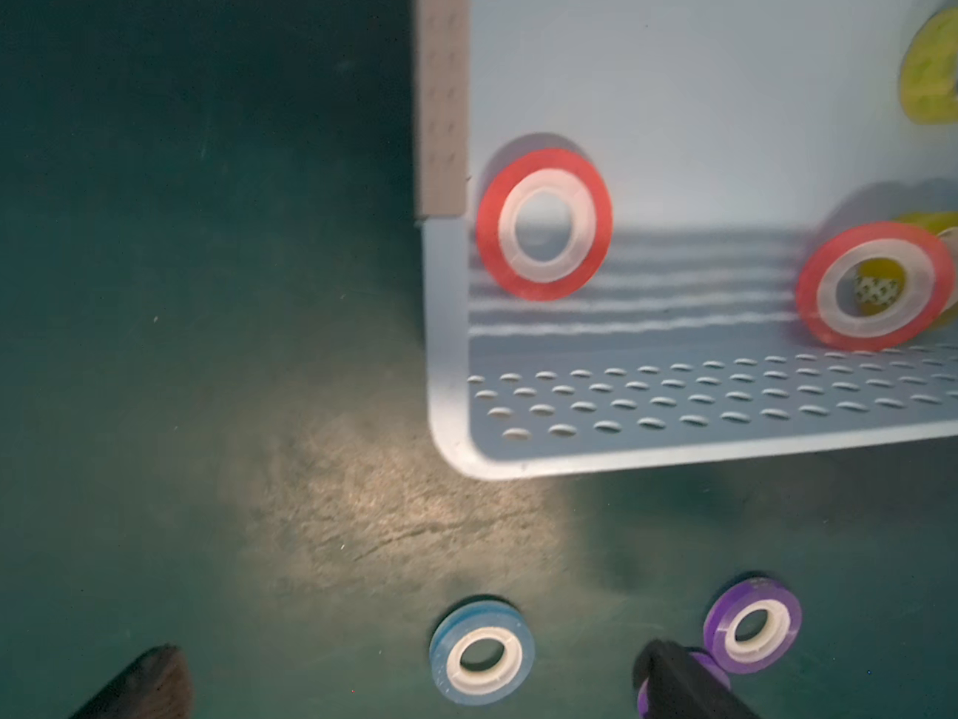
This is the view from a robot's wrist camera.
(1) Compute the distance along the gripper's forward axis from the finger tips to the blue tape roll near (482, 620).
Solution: 10.4 centimetres.
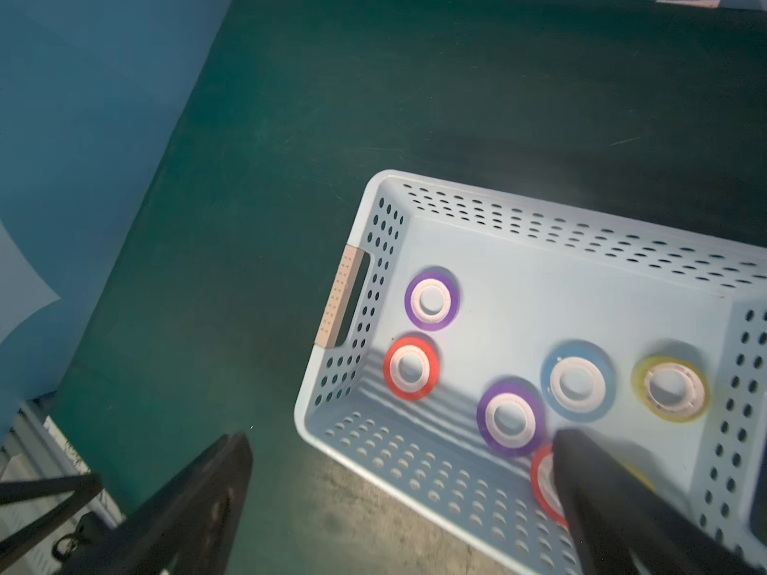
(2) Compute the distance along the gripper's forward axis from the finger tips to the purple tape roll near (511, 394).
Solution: 14.5 centimetres.
